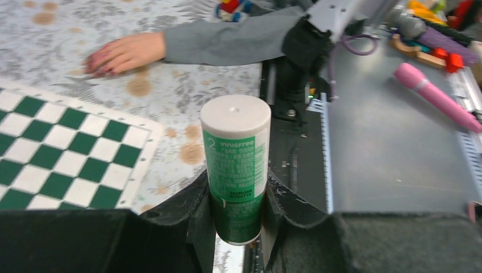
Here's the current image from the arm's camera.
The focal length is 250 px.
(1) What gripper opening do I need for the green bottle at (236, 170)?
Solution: 2.2 cm
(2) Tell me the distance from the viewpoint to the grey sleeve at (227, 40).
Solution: 52.9 cm
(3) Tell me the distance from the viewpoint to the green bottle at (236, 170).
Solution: 8.2 cm
